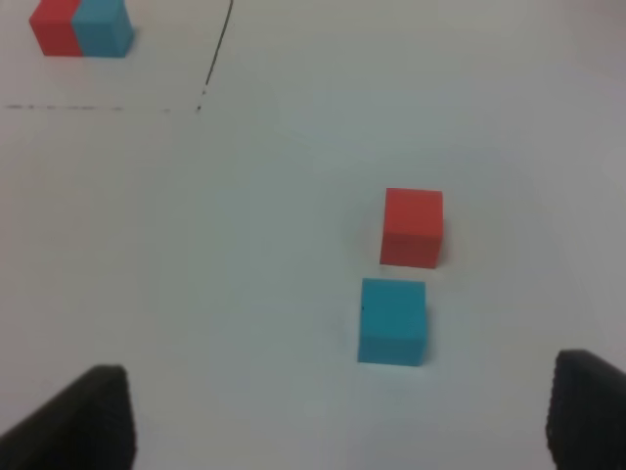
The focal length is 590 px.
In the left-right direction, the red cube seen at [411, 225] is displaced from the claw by 6.2 centimeters to the right.
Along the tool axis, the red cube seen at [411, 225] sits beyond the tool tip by 26.1 centimeters.
